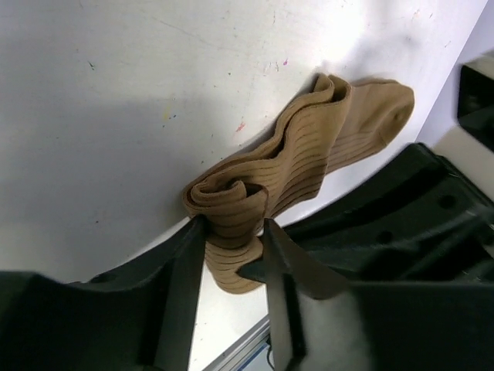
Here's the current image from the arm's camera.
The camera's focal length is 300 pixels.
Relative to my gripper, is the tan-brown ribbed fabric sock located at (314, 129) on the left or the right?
Right for the tan-brown ribbed fabric sock located at (314, 129).

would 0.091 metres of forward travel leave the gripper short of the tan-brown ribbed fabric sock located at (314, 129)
no

